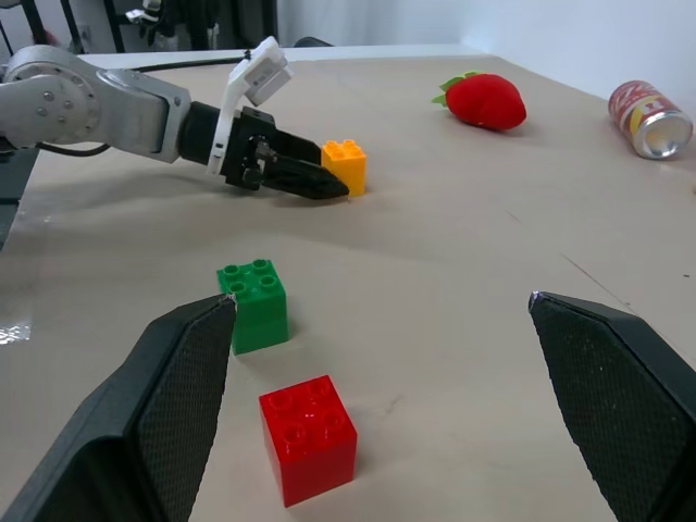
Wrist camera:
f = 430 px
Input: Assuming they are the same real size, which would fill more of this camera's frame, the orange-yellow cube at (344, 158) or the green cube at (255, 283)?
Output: the green cube
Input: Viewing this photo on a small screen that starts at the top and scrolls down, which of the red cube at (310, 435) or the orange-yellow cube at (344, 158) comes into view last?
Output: the red cube
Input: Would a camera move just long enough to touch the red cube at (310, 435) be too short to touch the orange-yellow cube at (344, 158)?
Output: yes
